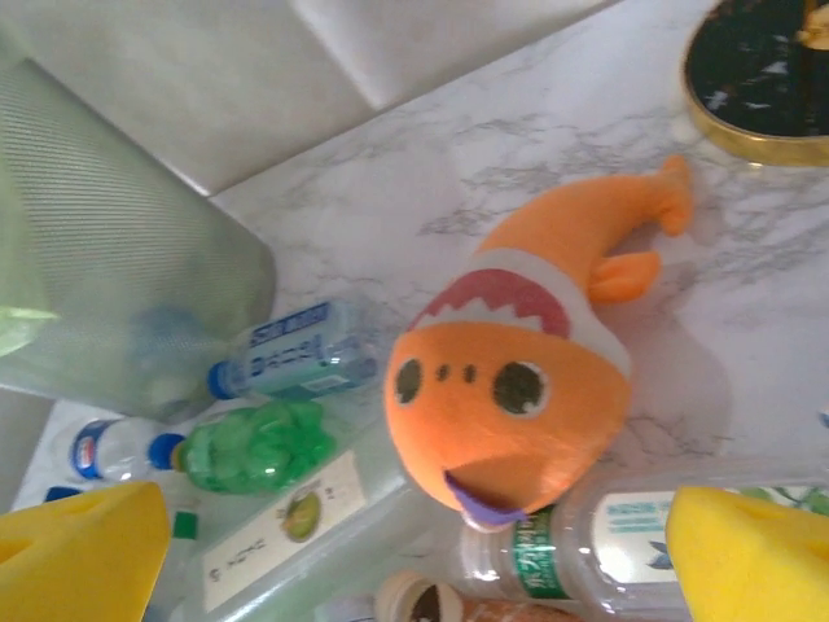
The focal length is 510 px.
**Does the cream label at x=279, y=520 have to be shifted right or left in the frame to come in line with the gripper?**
Right.

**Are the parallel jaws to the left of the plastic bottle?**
No.

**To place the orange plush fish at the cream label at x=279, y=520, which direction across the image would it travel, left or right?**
Left.

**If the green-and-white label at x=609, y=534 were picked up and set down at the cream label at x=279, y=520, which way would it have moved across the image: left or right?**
Left.

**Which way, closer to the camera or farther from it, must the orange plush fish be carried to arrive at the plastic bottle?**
Farther.

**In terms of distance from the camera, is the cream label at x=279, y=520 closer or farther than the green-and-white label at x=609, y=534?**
Farther.

